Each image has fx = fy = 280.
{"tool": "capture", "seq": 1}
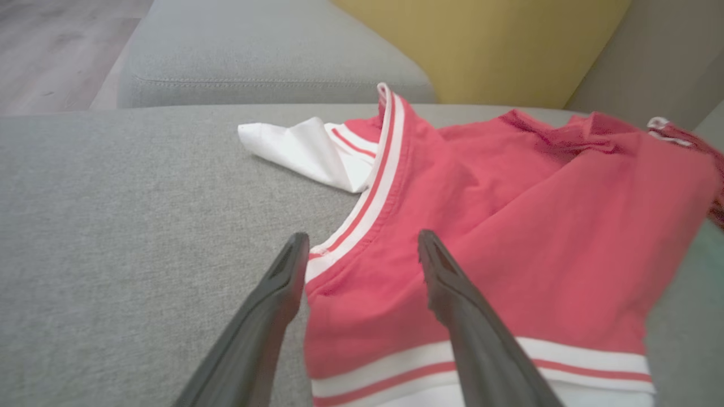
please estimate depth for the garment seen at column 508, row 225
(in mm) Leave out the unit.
156

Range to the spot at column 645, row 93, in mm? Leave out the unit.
519

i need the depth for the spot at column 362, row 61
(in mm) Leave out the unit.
506

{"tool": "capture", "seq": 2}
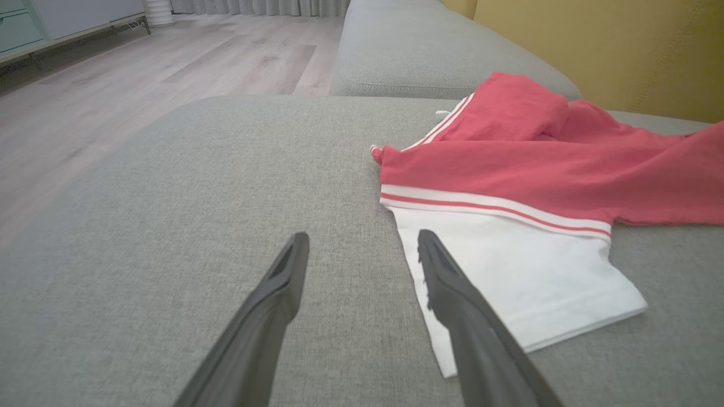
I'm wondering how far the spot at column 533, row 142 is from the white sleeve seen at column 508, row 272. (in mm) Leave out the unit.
117

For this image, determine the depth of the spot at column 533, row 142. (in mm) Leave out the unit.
220

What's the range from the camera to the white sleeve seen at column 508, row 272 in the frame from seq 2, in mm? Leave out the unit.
170

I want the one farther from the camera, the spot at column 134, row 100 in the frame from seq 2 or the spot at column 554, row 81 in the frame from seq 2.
spot at column 134, row 100 in the frame from seq 2

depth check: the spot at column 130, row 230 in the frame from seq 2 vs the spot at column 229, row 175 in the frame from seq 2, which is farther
spot at column 229, row 175 in the frame from seq 2

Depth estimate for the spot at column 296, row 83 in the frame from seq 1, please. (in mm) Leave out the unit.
440

